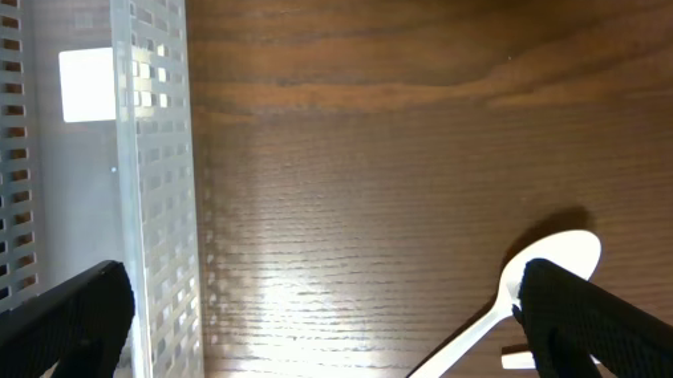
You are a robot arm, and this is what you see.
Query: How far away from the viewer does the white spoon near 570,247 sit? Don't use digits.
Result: Nine inches
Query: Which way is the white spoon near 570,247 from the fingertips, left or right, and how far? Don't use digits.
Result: Six inches right
